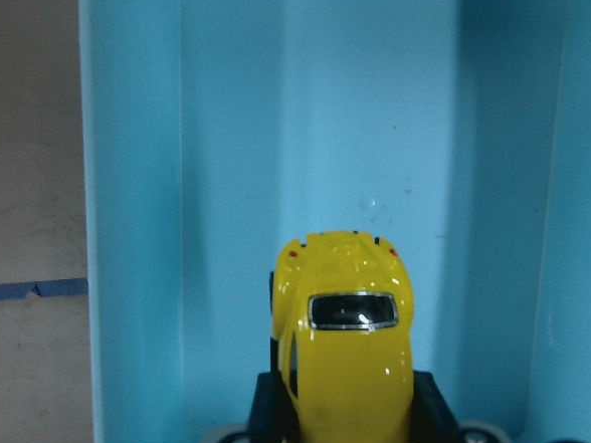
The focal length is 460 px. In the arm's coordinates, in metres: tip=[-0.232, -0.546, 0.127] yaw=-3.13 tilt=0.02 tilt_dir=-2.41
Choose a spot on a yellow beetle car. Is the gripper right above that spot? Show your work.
Yellow beetle car: at (342, 291)
Where the gripper would land: (345, 402)
Offset right in the image ≈ -0.003 m
Offset up in the image ≈ 0.043 m
Image right, in the arm's axes = (cos(yaw), sin(yaw)) = (cos(-3.13), sin(-3.13)) = (-1.000, -0.012)
Image up, in the arm's axes = (-sin(yaw), cos(yaw)) = (0.012, -1.000)
Move = offset right * image right + offset up * image up = -0.003 * (-1.000, -0.012) + 0.043 * (0.012, -1.000) = (0.004, -0.043) m
New position = tip + move = (-0.232, -0.546) + (0.004, -0.043) = (-0.228, -0.589) m
Distance to move = sqrt(0.004^2 + (-0.043)^2) = 0.043 m
Lined up (within 0.02 m)? 0.043 >= 0.02, so no
